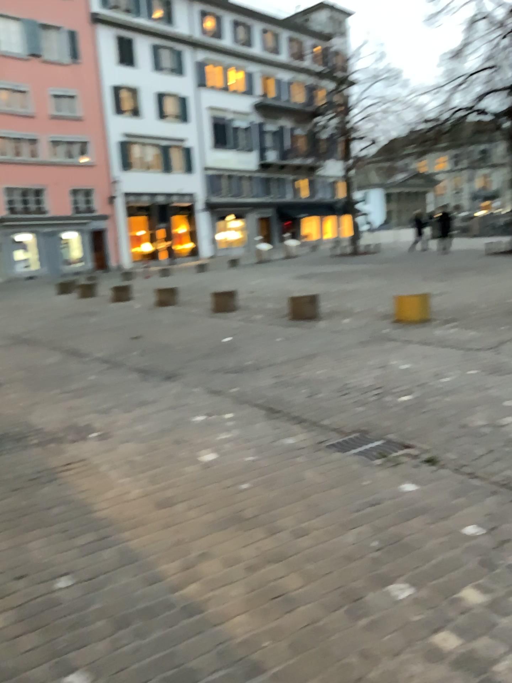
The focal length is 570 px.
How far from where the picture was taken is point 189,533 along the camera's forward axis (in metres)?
2.80

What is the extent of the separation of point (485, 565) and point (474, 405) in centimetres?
228

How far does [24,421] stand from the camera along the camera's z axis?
4.66 meters

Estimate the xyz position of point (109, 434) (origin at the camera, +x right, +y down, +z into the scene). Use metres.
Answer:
(-1.10, 0.76, 4.30)

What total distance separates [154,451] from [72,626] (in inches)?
72.5

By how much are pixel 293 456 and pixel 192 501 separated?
0.87 metres

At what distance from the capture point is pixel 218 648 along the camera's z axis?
1952 mm

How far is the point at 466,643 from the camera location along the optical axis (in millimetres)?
1931

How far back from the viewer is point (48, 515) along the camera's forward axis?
3.07m

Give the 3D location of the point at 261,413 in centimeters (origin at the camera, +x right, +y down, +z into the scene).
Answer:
(5, 66, 472)

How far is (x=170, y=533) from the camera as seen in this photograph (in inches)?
111

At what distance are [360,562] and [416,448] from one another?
1.47 m

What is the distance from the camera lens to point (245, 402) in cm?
495

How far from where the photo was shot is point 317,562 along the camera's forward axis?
2.47 metres

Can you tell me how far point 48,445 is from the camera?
4.12 metres

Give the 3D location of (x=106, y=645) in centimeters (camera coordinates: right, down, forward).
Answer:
(-52, 109, 200)

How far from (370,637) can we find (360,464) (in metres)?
1.63
